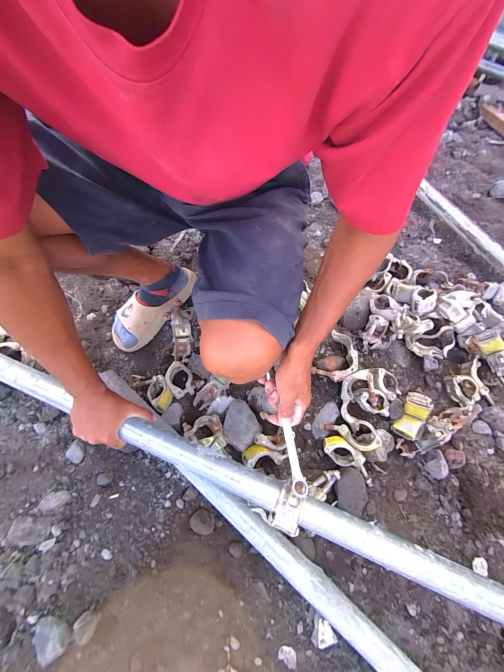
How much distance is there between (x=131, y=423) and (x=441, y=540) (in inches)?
27.34

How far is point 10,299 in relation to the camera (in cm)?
30.3

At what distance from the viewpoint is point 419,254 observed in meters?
0.836

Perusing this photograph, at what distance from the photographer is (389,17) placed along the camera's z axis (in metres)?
0.130

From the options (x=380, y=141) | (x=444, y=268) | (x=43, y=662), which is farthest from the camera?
(x=444, y=268)

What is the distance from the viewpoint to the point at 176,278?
657mm

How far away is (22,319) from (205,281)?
0.237m

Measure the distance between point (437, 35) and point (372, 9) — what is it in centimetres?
3.8

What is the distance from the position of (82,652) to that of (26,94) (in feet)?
2.453

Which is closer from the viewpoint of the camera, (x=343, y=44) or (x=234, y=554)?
(x=343, y=44)

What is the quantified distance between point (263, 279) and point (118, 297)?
552mm

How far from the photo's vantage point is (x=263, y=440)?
1.794 feet

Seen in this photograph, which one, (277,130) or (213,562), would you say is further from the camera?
(213,562)

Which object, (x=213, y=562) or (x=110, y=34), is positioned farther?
(x=213, y=562)

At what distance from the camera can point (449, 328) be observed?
0.659 m

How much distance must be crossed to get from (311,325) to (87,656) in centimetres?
65.0

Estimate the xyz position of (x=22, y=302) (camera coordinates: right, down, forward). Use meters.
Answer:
(-0.285, -0.041, 0.313)

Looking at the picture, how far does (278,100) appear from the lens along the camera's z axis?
0.179m

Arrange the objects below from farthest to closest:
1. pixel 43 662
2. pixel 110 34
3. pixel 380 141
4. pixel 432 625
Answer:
1. pixel 432 625
2. pixel 43 662
3. pixel 380 141
4. pixel 110 34

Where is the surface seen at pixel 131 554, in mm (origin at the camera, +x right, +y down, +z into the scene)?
(-228, 415, 478)

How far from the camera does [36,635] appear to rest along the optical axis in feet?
1.349

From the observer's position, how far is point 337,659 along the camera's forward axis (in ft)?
1.546

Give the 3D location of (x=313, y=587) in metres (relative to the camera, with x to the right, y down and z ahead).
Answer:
(0.109, 0.446, 0.447)
